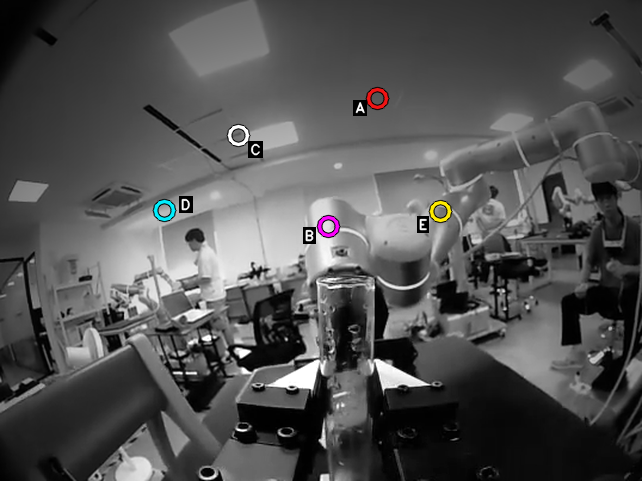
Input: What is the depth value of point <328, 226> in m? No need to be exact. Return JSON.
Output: {"answer_m": 0.4}
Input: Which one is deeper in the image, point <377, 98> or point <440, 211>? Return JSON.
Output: {"answer": "point <377, 98>"}
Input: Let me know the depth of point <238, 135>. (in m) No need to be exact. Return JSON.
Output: {"answer_m": 2.8}
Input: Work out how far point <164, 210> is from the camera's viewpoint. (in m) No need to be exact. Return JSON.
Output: {"answer_m": 4.3}
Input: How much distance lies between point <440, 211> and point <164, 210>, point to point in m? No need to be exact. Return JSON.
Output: {"answer_m": 5.2}
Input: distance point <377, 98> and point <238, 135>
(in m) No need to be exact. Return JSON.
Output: {"answer_m": 1.7}
